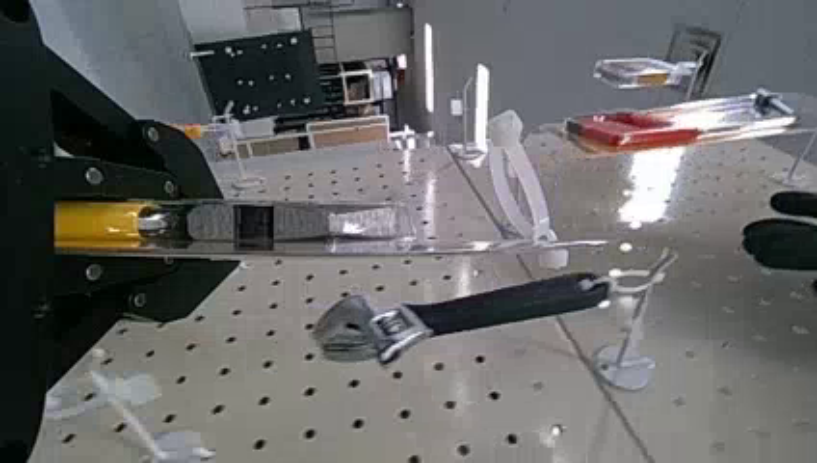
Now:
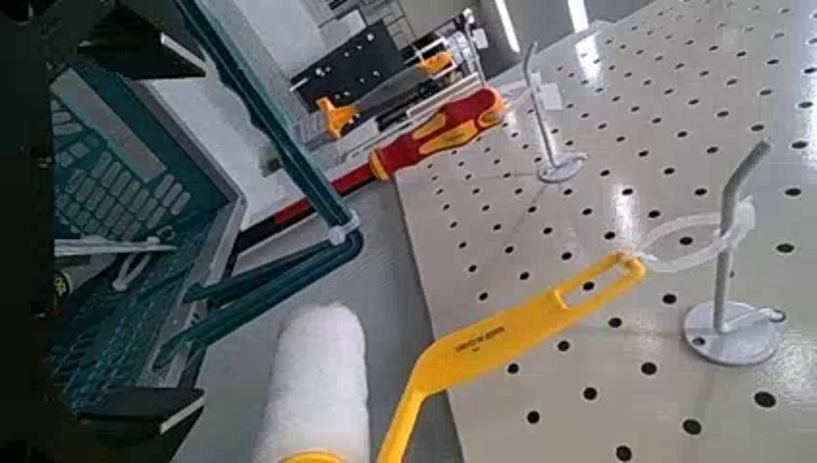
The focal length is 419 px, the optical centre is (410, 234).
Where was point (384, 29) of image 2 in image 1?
[310, 40]
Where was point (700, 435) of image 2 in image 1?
out of view
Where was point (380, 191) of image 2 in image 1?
hidden
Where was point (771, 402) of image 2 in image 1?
out of view
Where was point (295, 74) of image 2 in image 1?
[202, 42]
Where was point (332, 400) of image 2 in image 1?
out of view
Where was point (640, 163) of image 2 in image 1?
[267, 290]
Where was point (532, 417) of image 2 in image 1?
out of view
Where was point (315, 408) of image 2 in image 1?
out of view
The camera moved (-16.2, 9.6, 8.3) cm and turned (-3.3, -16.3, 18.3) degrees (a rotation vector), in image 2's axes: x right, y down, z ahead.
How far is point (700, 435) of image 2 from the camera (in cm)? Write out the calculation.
Same point in image 1: out of view, so can't triangulate
Depth ≈ 16.4 cm
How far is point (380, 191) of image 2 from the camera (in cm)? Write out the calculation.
Same point in image 1: hidden, so can't triangulate
Depth ≈ 50.2 cm
